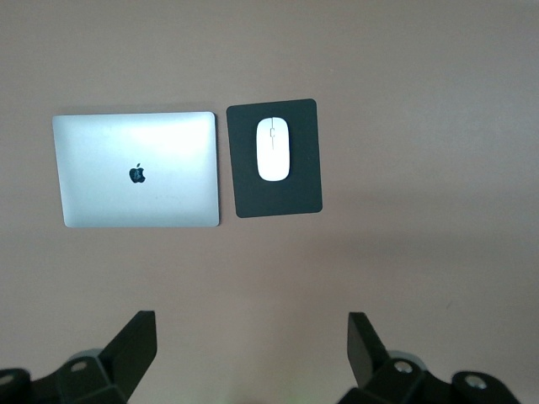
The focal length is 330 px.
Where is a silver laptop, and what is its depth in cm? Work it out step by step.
Location: (136, 170)
Edge pixels: (58, 173), (217, 169)
Size in the image = √((217 - 58)² + (173 - 169)²) = 159 px
Physical size ≈ 30.4 cm
Depth = focal length × physical size / size in the image = 330 × 30.4 / 159 = 63.1 cm
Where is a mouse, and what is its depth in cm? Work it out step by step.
Location: (272, 130)
Edge pixels: (272, 117), (272, 181)
Size in the image = 181 - 117 = 64 px
Physical size ≈ 11.4 cm
Depth = focal length × physical size / size in the image = 330 × 11.4 / 64 = 58.8 cm
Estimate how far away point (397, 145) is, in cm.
59.5
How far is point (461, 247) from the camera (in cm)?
62.1
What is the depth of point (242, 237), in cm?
62.9
